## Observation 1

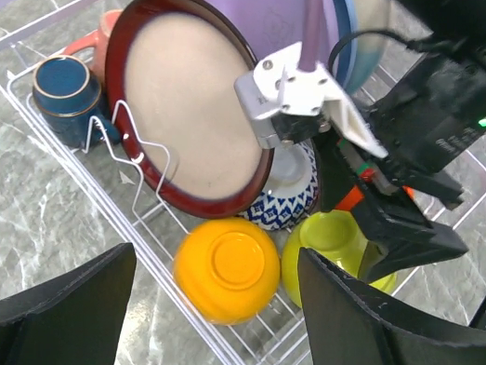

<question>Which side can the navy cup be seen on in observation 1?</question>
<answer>Left</answer>
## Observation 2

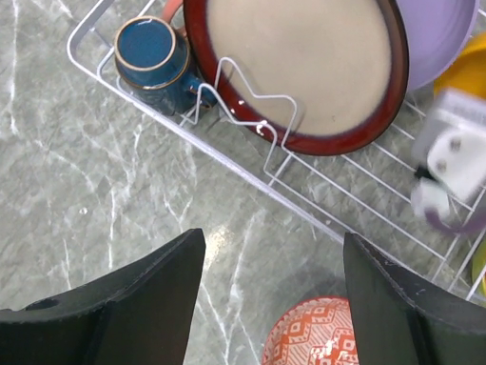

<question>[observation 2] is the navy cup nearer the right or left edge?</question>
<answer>Left</answer>
